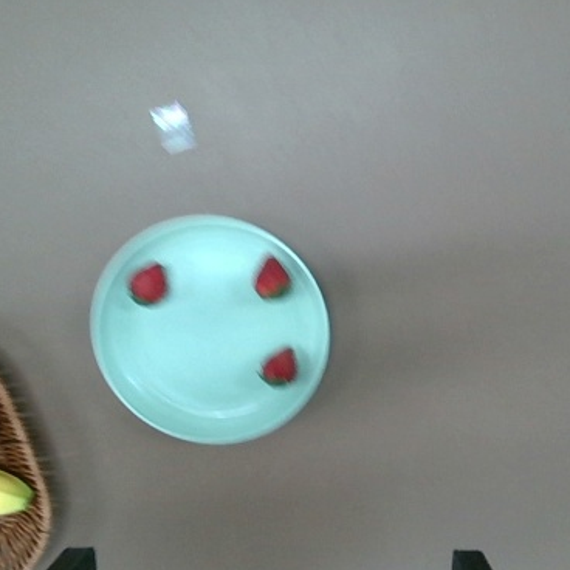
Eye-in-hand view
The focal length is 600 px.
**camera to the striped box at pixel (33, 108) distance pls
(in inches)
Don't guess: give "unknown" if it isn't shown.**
unknown

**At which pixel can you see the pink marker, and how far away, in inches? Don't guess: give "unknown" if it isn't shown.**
unknown

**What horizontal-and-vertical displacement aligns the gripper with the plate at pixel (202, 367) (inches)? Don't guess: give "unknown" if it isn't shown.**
left 3.6 in / up 0.0 in

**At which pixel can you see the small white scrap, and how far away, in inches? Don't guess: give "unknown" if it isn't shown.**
(172, 127), 19.1 in

